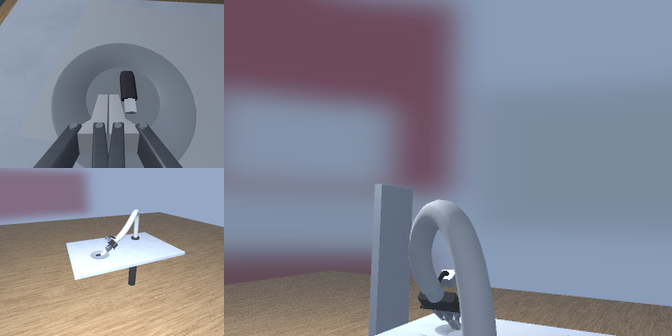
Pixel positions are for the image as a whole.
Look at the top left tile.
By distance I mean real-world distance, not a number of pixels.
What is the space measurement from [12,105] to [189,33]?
0.939ft

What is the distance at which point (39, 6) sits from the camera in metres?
0.24

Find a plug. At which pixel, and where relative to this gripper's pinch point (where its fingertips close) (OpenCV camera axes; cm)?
(128,91), offset (2.1, -0.9, 1.4)

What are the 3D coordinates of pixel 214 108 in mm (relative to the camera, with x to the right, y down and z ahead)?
(126, 30, 148)

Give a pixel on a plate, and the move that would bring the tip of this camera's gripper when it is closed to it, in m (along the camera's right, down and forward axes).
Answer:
(154, 92), offset (0.056, -0.007, 0.030)

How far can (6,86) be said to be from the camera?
0.15 meters

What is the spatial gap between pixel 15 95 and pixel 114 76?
0.12 meters

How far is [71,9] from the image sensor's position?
0.776 ft

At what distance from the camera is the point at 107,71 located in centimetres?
16.3

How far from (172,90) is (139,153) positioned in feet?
0.32

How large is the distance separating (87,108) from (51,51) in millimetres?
107

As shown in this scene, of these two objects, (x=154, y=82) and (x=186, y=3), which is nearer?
(x=154, y=82)

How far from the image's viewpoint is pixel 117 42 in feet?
0.64

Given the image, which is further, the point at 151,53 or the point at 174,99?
the point at 151,53

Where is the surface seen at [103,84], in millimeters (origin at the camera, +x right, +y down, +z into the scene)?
(-10, 1, 153)

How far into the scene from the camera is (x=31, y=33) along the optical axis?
0.20m

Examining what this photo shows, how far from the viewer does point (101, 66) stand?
0.534 ft

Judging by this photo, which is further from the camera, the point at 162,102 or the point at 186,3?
the point at 186,3

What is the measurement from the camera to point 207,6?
26.5 cm
